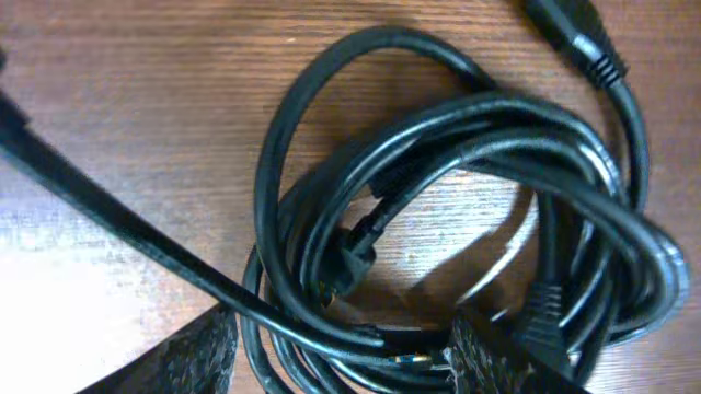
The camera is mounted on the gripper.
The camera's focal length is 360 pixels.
1. What's the distance to the small connector @ (351,257) from the camera position (millimetres)?
About 113 millimeters
2. If you stretched a string from the small connector @ (351,257) straight to the moulded plug @ (570,34), how long would it be (millimetres)?
About 96 millimeters
3. What's the camera depth reading for the coil @ (438,197) (millimetres)?
About 124 millimeters
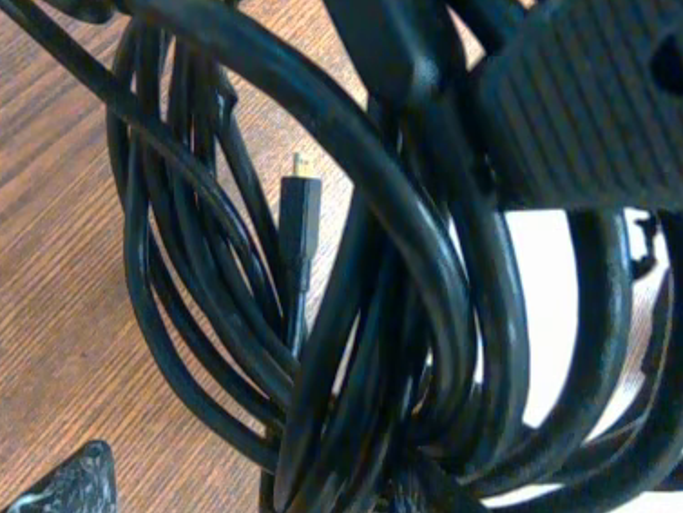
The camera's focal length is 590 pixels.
4. What's the distance to the spot at (4,484) from the camera position (millimetres)?
About 176 millimeters
5. If you stretched a string from the spot at (67,78) straight to the spot at (404,136), how long would it be (millimetres)?
About 186 millimeters
6. What's the camera depth reading for the spot at (404,454) (millimetres)?
About 92 millimeters
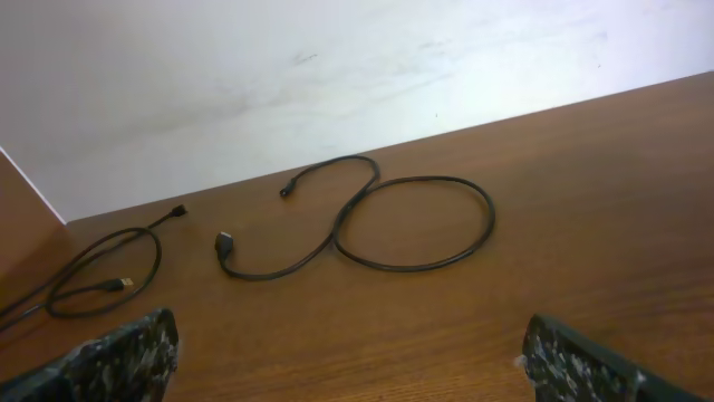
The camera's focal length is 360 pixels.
7. What's the distance to the spot at (597,334) from the camera position (millimetres)?
About 256 millimeters
8. If you stretched a string from the white wall @ (334,67) straight to the spot at (655,73), how long would it be (millimetres)?
About 520 millimeters
9. What's the camera depth reading for the spot at (607,361) (millimetres)?
About 69 millimeters
